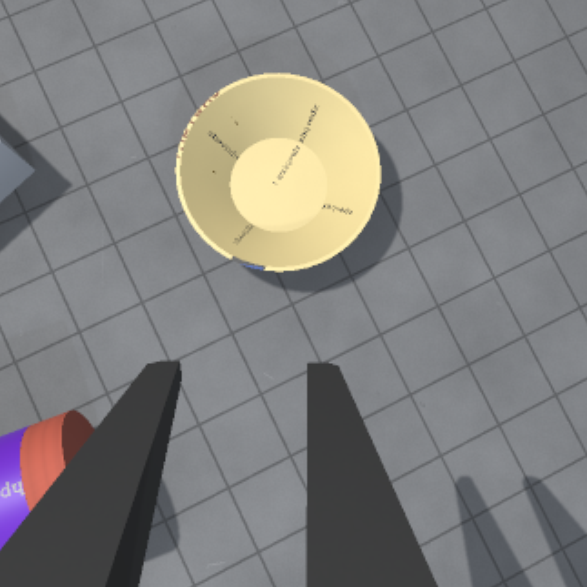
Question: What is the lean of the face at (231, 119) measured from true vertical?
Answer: approx. 42 degrees

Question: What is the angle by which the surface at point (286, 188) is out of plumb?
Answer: approx. 90 degrees

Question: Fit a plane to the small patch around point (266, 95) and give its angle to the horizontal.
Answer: approx. 48 degrees

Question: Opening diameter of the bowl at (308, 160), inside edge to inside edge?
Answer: approx. 3 inches

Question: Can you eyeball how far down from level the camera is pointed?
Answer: approx. 83 degrees

